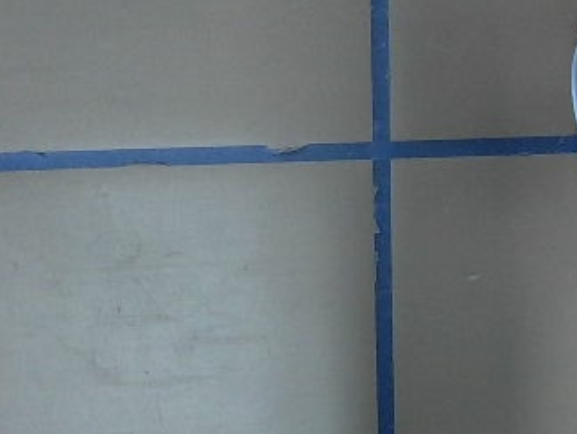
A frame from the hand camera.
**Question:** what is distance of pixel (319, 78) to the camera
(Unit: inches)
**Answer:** I'd say 18 in.

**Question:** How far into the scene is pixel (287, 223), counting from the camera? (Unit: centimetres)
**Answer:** Around 47 cm.

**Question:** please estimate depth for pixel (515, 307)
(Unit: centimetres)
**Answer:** The depth is 47 cm.

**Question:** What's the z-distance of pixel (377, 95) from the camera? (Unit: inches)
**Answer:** The depth is 18 in.

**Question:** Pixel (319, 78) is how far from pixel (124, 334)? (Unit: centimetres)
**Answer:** They're about 18 cm apart.

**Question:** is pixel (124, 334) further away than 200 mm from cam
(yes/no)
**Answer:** yes

